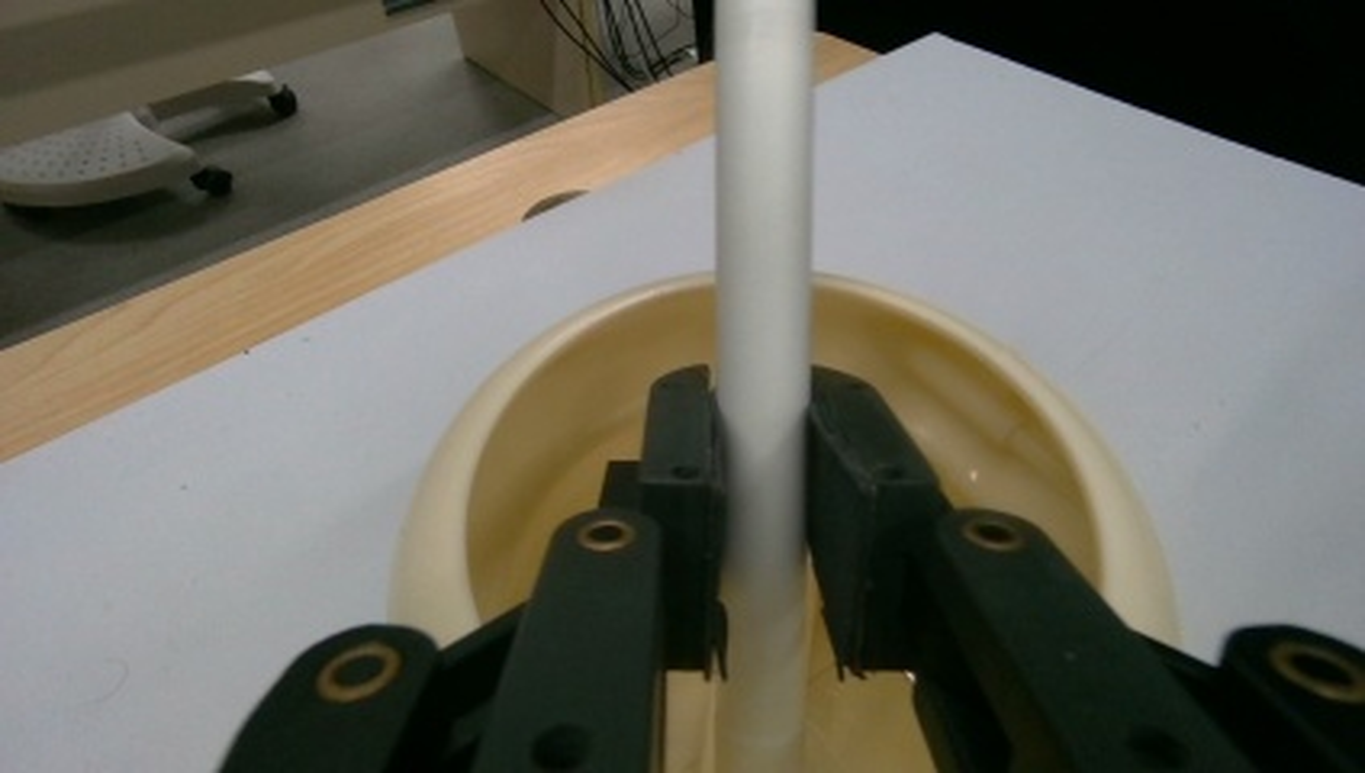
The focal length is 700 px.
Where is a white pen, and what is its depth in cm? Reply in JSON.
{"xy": [764, 243], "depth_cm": 8.5}
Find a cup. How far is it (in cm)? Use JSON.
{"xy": [484, 449], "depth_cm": 9.5}
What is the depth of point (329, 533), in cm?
20.0
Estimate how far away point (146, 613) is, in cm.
18.4
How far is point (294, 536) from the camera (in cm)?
19.9
